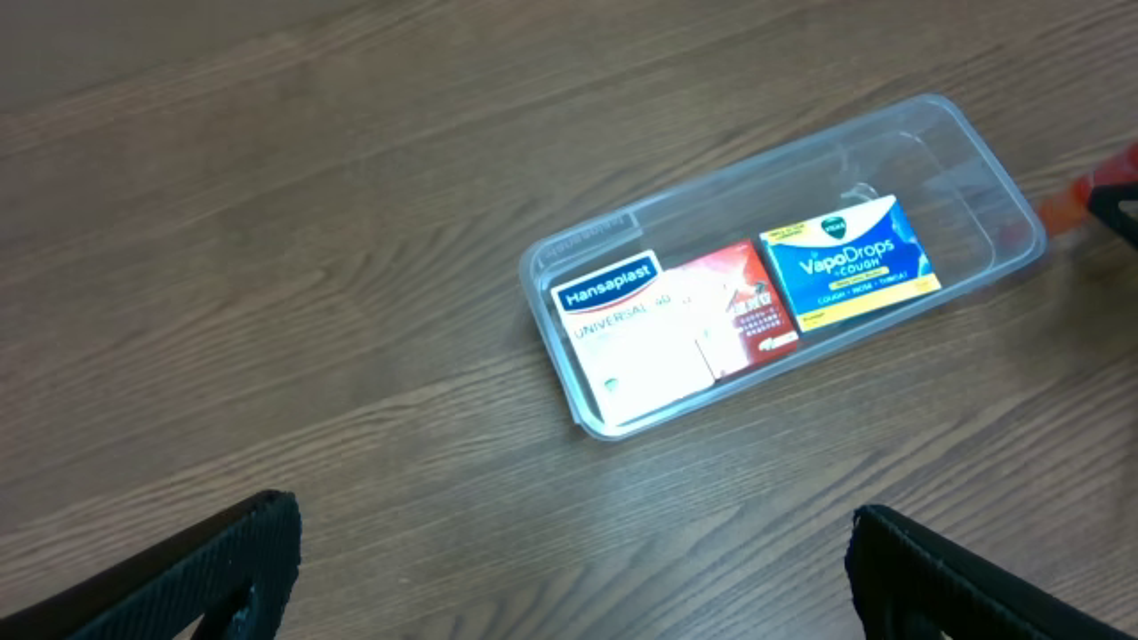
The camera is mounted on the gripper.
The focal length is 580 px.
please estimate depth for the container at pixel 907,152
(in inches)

17.1 inches from the camera.

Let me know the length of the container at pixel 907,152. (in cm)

around 31.9 centimetres

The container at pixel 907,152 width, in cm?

Around 14.1 centimetres, I'd say.

